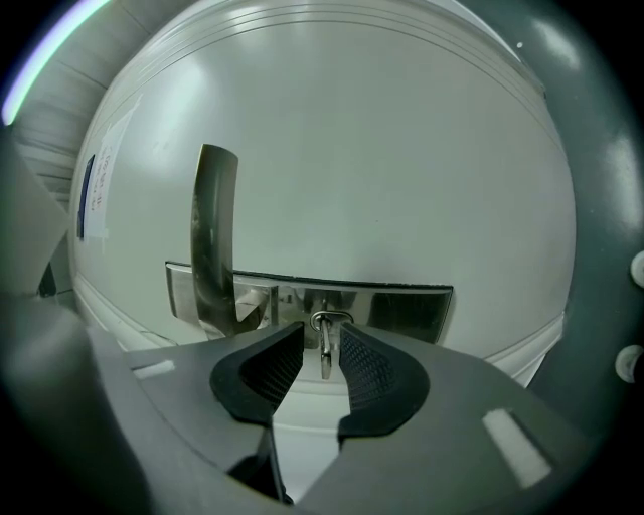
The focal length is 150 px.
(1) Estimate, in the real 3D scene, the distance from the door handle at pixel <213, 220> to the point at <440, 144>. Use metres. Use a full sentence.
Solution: In the real scene, the door handle at pixel <213, 220> and the point at <440, 144> are separated by 0.225 m, point to point.
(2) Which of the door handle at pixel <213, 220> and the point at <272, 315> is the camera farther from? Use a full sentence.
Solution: Between the door handle at pixel <213, 220> and the point at <272, 315>, the object deeper in the scene is the point at <272, 315>.
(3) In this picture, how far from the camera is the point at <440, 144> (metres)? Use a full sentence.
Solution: The estimated depth of the point at <440, 144> from the camera is 0.123 m.
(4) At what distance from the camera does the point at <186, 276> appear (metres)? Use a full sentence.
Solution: The camera is separated from the point at <186, 276> by 0.129 m.
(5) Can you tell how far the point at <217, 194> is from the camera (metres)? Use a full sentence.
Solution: In camera coordinates, the point at <217, 194> has a depth of 0.072 m.
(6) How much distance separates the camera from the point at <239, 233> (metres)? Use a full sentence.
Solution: From the lens, the point at <239, 233> is about 0.133 m away.
